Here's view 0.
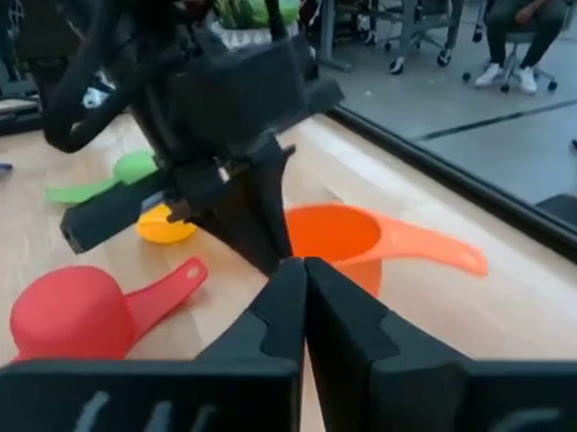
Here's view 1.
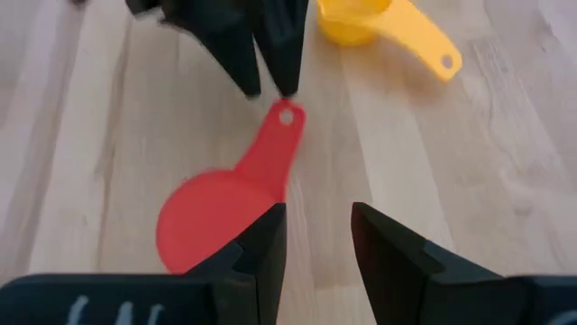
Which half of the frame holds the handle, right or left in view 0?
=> left
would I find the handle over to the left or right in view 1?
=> right
